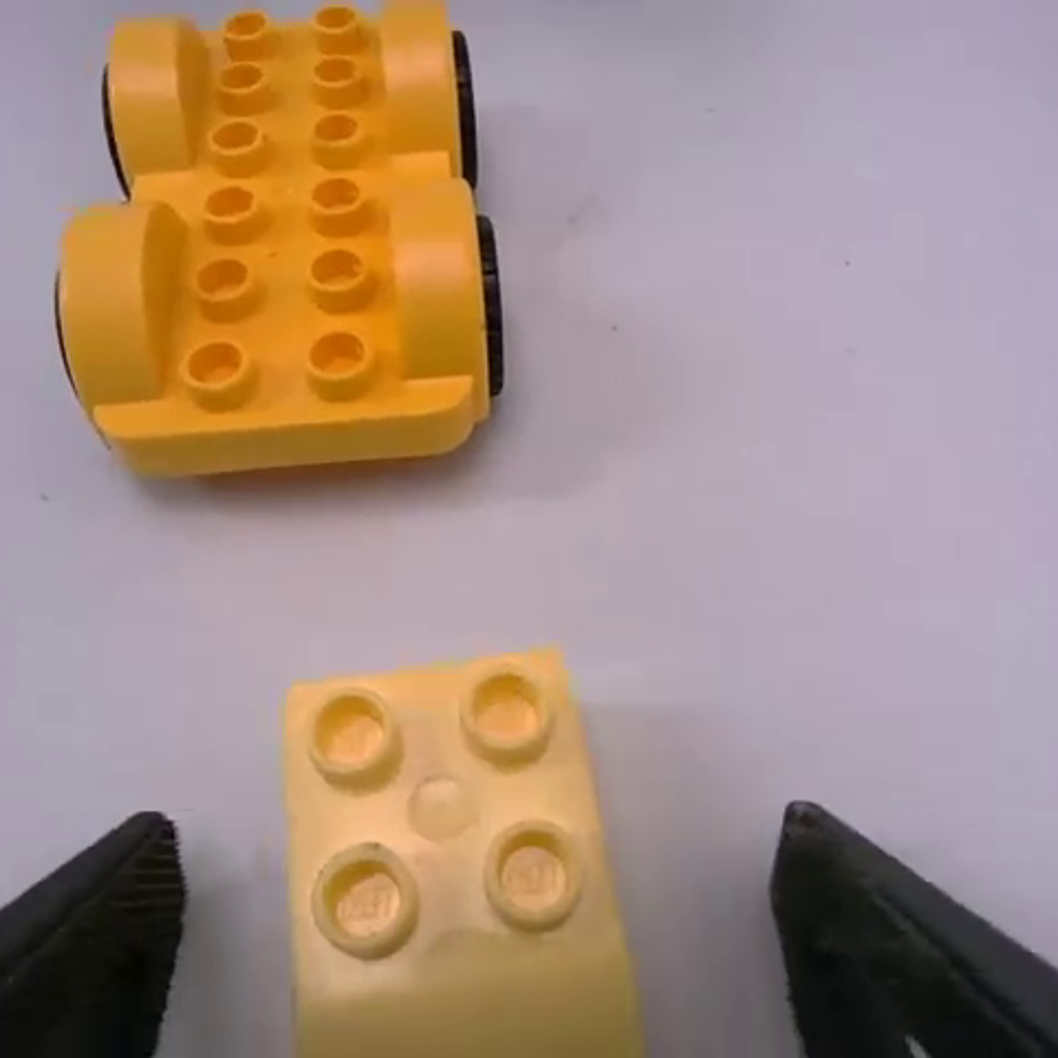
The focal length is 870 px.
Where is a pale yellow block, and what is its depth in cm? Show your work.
Position in the image: (448, 946)
Edges: (289, 868), (604, 853)
Span in pixels = √((604 − 289)² + (868 − 853)²) = 315 px
True span ≈ 3.1 cm
Distance from the camera = focal length × true span ÷ span in pixels = 870 × 3.1 ÷ 315 = 8.6 cm
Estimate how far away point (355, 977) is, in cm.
8.0
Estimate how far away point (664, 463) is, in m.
0.135
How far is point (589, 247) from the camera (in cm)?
16.0
